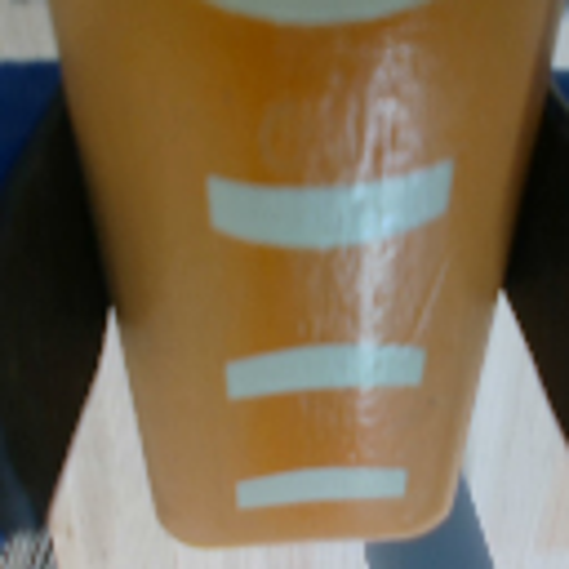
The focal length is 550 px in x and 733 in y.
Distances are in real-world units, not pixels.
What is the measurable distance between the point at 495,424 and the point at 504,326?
2.34 inches

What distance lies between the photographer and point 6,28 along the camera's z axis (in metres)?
0.255

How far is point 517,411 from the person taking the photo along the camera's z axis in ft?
1.208

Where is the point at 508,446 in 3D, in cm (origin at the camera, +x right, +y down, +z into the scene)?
(15.4, 8.4, 38.1)

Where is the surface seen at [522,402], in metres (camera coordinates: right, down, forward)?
(0.157, 0.059, 0.366)

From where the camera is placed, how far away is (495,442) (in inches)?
14.90

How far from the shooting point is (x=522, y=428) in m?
0.375

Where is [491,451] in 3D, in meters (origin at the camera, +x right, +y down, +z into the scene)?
(0.142, 0.087, 0.381)

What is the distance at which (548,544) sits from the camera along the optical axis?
0.424 metres

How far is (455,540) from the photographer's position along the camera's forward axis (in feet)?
1.005

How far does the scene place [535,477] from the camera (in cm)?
39.3

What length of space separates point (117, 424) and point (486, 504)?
263 mm

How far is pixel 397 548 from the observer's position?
0.317 meters

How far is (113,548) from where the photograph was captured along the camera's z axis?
1.309 feet
